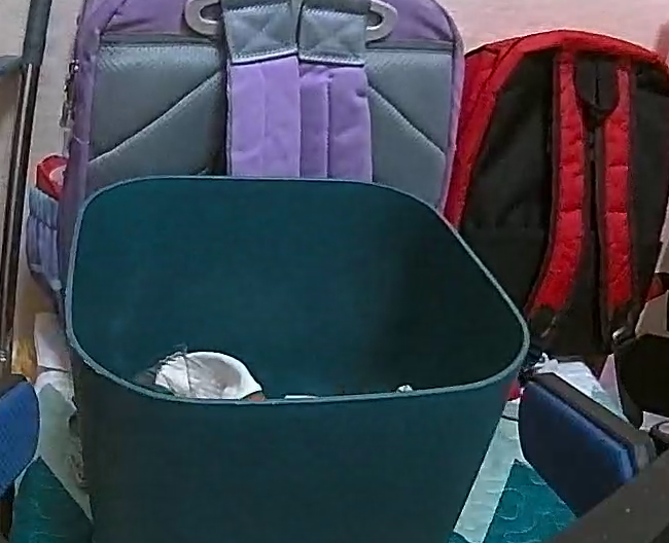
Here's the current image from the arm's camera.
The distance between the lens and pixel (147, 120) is 528 mm.
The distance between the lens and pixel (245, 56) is 508 mm.
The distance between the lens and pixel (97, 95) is 515 mm.
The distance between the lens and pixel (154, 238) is 489 mm.
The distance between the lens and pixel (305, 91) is 534 mm.
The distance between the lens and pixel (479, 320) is 423 mm.
